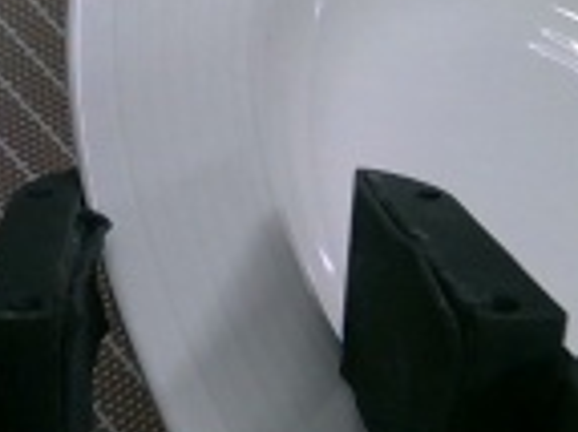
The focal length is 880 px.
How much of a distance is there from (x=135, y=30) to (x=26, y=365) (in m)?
0.051

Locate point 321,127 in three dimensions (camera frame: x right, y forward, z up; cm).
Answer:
(0.5, 15.7, 1.6)

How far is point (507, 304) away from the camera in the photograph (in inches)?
3.04

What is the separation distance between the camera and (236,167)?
11.0 cm

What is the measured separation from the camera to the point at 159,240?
96 millimetres

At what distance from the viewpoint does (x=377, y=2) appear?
0.573 ft

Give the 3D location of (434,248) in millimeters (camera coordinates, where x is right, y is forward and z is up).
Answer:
(13, 85, -3)

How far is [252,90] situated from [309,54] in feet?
0.130

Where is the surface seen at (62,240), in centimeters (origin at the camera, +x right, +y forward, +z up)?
(-2.2, 8.4, -0.2)

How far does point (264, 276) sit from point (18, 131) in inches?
4.75

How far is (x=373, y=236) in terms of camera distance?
0.093 metres

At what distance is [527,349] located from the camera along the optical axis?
7.5cm

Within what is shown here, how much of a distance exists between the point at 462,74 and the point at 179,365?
111mm

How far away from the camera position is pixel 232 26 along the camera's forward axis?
12.4cm

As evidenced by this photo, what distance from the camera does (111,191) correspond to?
95 mm

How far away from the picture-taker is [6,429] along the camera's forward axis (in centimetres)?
7.3

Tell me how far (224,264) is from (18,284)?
0.096 ft
